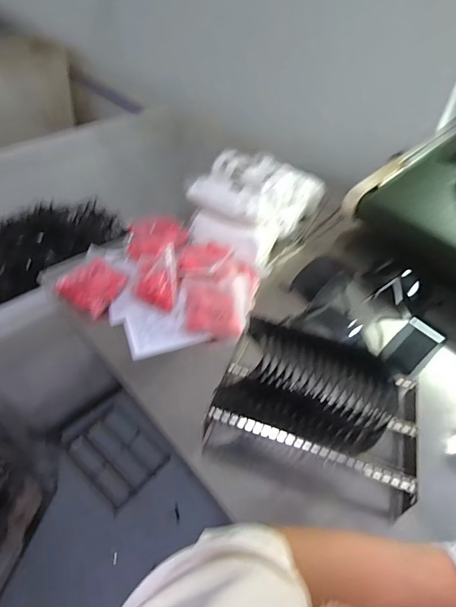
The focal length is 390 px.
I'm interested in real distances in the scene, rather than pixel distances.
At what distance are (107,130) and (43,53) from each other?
2.912 ft

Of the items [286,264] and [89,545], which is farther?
[89,545]

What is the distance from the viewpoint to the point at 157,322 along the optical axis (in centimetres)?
76.2

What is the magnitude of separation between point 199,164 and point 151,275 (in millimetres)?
1098

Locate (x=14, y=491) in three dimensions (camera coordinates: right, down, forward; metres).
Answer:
(-0.624, 0.550, 1.133)

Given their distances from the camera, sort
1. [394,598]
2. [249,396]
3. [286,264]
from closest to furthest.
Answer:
[394,598] < [249,396] < [286,264]

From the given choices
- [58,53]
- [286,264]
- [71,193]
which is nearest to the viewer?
[286,264]

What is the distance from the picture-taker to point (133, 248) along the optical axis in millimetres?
876

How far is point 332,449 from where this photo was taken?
548 mm

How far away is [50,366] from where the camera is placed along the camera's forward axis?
1.18 metres

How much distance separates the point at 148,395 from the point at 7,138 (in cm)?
215.4

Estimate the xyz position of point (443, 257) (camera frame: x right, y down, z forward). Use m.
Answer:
(0.473, -0.100, 0.850)

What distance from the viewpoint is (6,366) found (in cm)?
103.4

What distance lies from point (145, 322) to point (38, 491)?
0.82m

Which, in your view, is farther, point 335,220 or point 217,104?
point 217,104

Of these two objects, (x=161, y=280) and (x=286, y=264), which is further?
(x=286, y=264)

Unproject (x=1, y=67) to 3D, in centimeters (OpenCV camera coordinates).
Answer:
(-117.9, -122.7, 201.5)

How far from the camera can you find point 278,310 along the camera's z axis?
0.81 metres

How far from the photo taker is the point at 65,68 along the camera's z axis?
2.09m

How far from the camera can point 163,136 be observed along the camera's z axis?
5.402 ft

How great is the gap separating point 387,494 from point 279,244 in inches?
22.78

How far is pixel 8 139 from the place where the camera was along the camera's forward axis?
2179mm

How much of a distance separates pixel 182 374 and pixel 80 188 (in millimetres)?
1222
